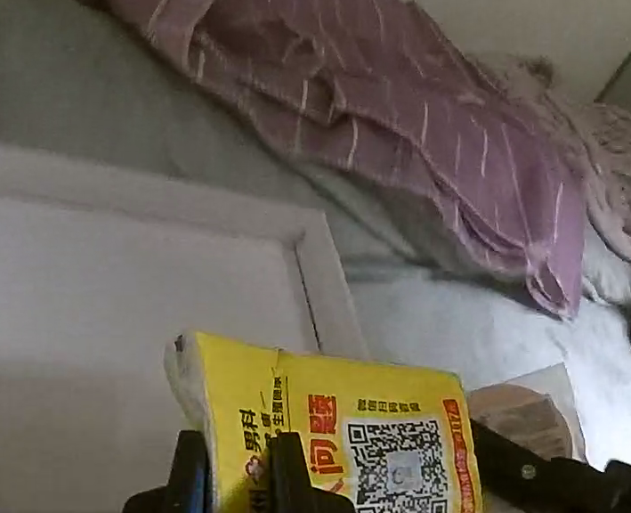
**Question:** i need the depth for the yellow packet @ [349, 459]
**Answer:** 13.1 centimetres

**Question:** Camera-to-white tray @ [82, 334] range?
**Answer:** 27.2 centimetres

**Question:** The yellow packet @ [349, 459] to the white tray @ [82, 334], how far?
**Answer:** 19.4 centimetres

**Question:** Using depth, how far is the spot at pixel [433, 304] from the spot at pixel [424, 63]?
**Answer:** 50.0 centimetres

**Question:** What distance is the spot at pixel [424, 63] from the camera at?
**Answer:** 85.7 centimetres

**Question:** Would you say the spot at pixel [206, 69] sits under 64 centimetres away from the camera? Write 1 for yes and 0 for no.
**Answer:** 1

